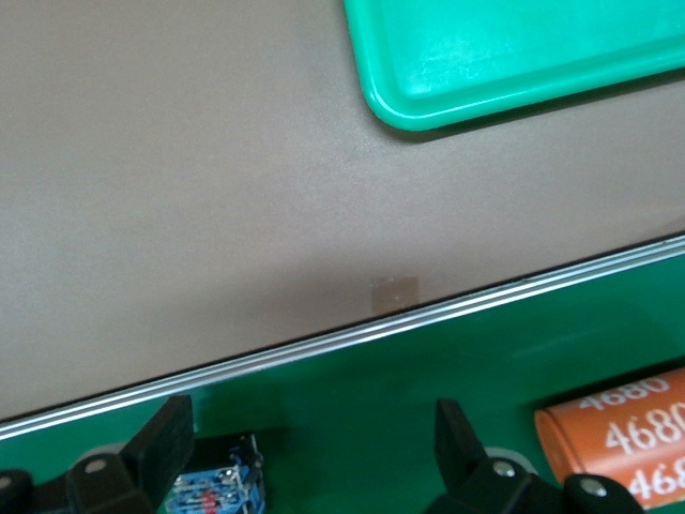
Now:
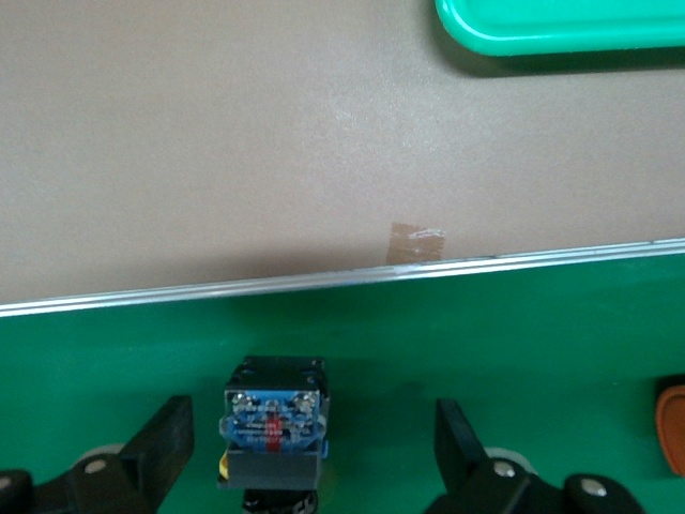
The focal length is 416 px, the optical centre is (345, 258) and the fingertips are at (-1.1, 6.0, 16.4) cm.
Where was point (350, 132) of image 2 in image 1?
[320, 209]
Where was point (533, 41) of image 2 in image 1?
[452, 113]
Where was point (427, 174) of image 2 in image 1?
[392, 231]
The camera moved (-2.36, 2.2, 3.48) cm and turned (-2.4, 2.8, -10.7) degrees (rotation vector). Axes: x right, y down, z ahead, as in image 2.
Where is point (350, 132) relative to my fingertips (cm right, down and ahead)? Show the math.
Match in image 1: (320, 209)
Lens distortion: small
With the camera's turn undone = (320, 209) rotated by (2.4, -2.8, 10.7) degrees = (311, 185)
Disparity in y = 185 - 132 = 53 px
Pixels from centre = 185 - 258 = -73 px
Depth = (focal length * move down - pixels from centre * move ahead) / disparity = (416 * 2.2 - (-73) * 3.48) / 53 = (915.2 - (-254.04)) / 53 = 1169.24 / 53 = 22.1 cm
Right of the camera = (x - centre x) * depth / focal length = (350 - 345) * 22.1 / 416 = 0.3 cm
Down from the camera = (y - centre y) * depth / focal length = (132 - 258) * 22.1 / 416 = -6.7 cm
From the fingertips = (right, down, depth) - fingertips = (0.3, -6.7, 22.1) - (-1.1, 6.0, 16.4) = (1.4, -12.7, 5.7) cm
Would closing now pinch that exact spot? no
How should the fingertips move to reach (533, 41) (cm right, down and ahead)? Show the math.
Match in image 1: (452, 113)
Lens distortion: small
With the camera's turn undone = (452, 113) rotated by (2.4, -2.8, 10.7) degrees = (459, 116)
Disparity in y = 116 - 41 = 75 px
Pixels from centre = 116 - 258 = -142 px
Depth = (focal length * move down - pixels from centre * move ahead) / disparity = (416 * 2.2 - (-142) * 3.48) / 75 = (915.2 - (-494.16)) / 75 = 1409.36 / 75 = 18.8 cm
Right of the camera: about 8.6 cm
Down from the camera: about -10.0 cm
From the fingertips = (right, down, depth) - fingertips = (8.6, -10.0, 18.8) - (-1.1, 6.0, 16.4) = (9.7, -16.0, 2.4) cm
Would closing now pinch that exact spot? no
